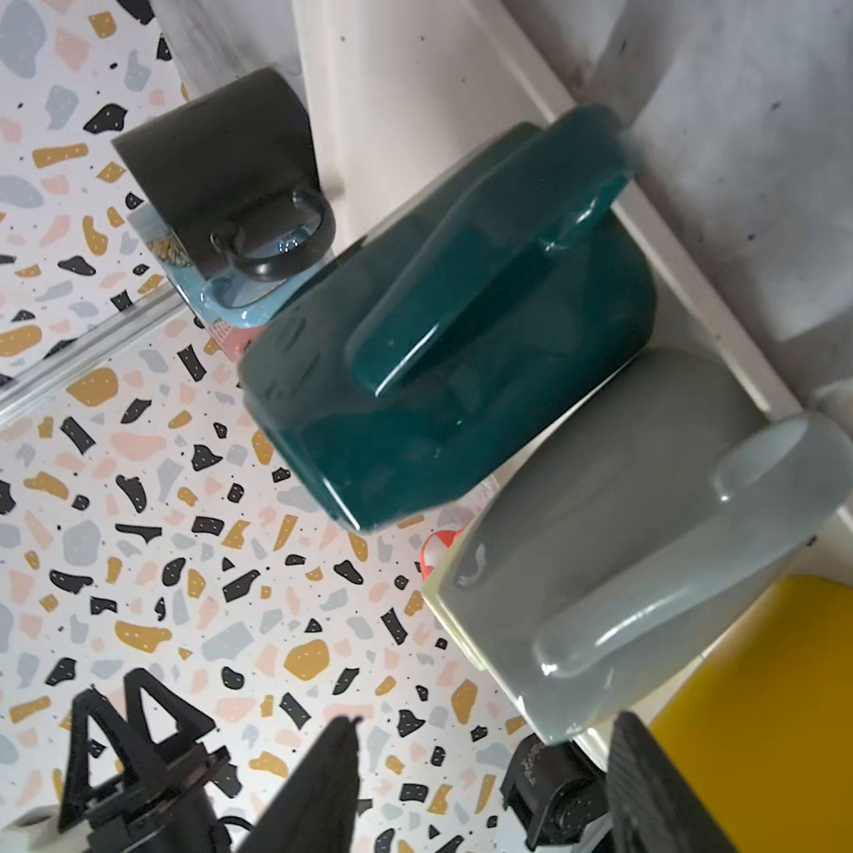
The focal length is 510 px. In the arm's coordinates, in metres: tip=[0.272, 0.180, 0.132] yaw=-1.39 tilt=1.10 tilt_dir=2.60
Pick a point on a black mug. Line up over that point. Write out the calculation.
Black mug: at (222, 161)
Where the gripper would land: (690, 541)
Error right in the image ≈ -0.292 m
Error up in the image ≈ -0.105 m, ignoring height (the point only appears above the landing spot because of the viewpoint)
Image right, in the arm's axes = (cos(yaw), sin(yaw)) = (cos(-1.39), sin(-1.39)) = (0.180, -0.984)
Image up, in the arm's axes = (-sin(yaw), cos(yaw)) = (0.984, 0.180)
Move = error right × image right + error up × image up = -0.292 × (0.180, -0.984) + (-0.105) × (0.984, 0.180) = (-0.156, 0.268) m
New position = tip + move = (0.272, 0.180) + (-0.156, 0.268) = (0.116, 0.448) m
Distance to move = √((-0.156)² + 0.268²) = 0.310 m
Lined up to begin with (within 0.02 m)? 0.310 ≥ 0.02, so no
